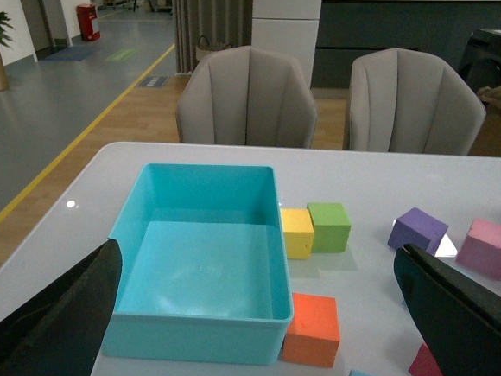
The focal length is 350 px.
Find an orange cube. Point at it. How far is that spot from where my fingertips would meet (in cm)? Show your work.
Where the fingertips would meet: pixel (254, 254), depth ≈ 10.2 cm
Orange cube: pixel (312, 340), depth ≈ 39.4 cm
Ahead = object depth - fingertip depth = 39.4 - 10.2 = 29.2 cm
Right of the fingertips ≈ 9.2 cm
Down from the fingertips ≈ 16.2 cm
Total distance = sqrt(ahead^2 + right^2 + down^2) = sqrt(29.2^2 + 9.2^2 + 16.2^2) = 34.6 cm
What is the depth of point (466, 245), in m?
0.545
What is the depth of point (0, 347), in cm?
6.1
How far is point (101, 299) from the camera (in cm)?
8.7
